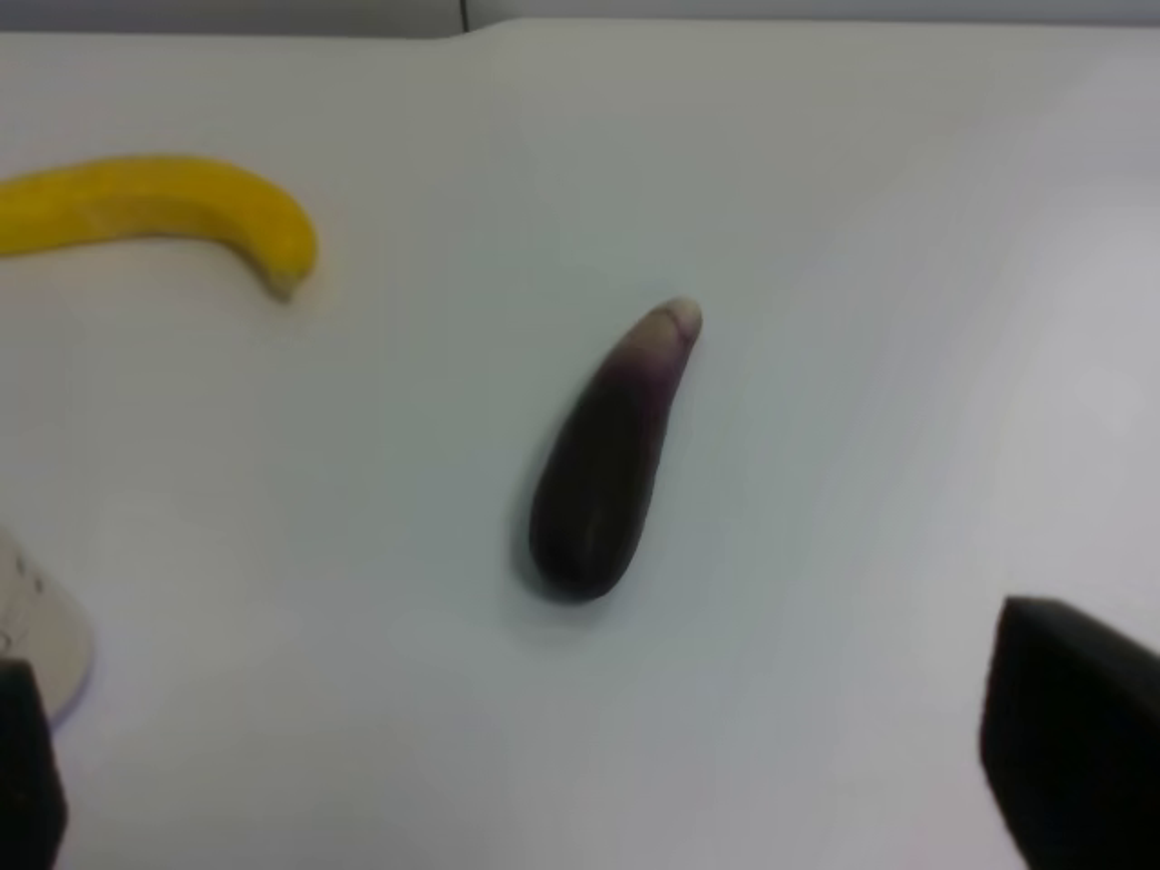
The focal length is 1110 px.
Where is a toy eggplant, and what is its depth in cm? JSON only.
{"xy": [606, 461], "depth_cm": 41.0}
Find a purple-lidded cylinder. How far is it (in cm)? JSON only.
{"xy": [37, 633], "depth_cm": 35.3}
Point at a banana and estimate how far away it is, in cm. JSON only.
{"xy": [164, 205], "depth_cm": 50.8}
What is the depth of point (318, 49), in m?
0.601
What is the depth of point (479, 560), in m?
0.421
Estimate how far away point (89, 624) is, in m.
0.406
